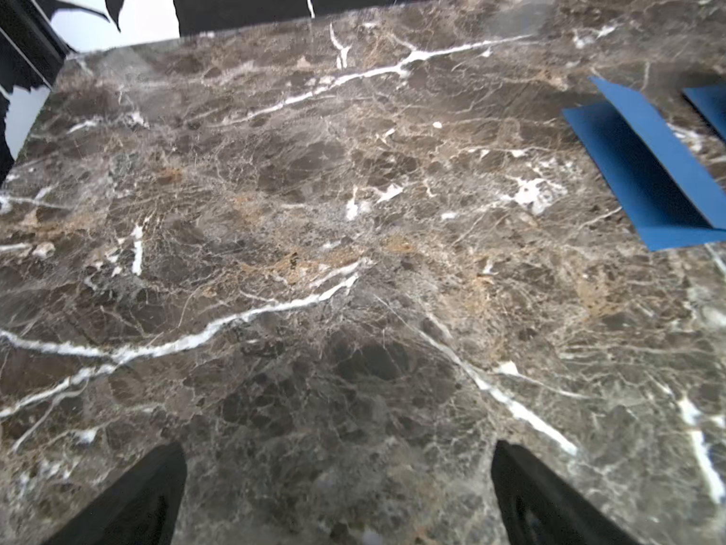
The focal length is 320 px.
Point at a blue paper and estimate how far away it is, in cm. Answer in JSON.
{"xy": [679, 209], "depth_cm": 19.0}
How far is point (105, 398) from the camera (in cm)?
17.1
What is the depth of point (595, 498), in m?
0.135
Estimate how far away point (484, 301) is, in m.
0.177
